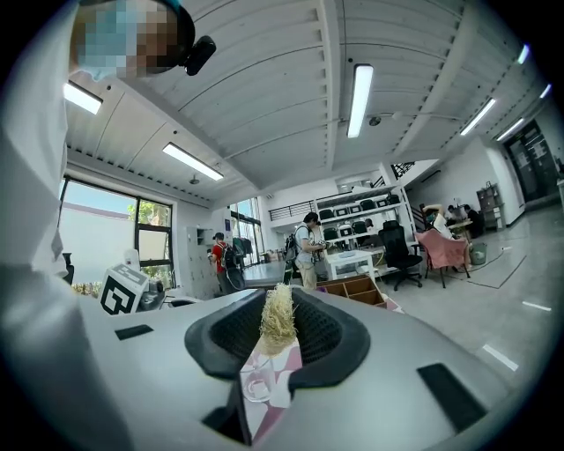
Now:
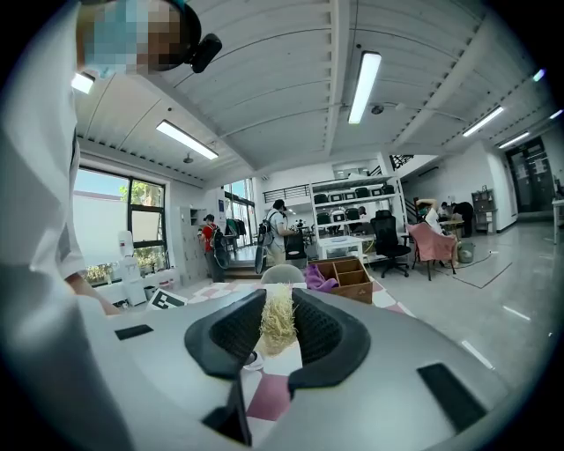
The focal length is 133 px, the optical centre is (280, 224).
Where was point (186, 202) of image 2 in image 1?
[193, 222]
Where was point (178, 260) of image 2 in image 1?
[184, 279]
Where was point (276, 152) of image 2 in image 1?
[279, 171]
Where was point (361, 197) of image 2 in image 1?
[367, 210]
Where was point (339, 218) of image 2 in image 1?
[346, 233]
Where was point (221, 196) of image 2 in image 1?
[227, 216]
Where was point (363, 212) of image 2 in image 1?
[370, 225]
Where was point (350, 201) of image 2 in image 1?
[356, 214]
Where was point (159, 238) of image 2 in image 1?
[166, 257]
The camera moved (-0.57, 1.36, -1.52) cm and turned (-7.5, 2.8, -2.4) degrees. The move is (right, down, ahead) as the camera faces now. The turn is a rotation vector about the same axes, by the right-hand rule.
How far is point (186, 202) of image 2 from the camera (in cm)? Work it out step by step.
Match in image 1: (193, 222)
Lens distortion: too large to triangulate
Estimated depth ≈ 322.5 cm
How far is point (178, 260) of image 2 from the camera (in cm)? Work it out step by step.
Match in image 1: (184, 279)
Lens distortion: too large to triangulate
Estimated depth ≈ 257.9 cm
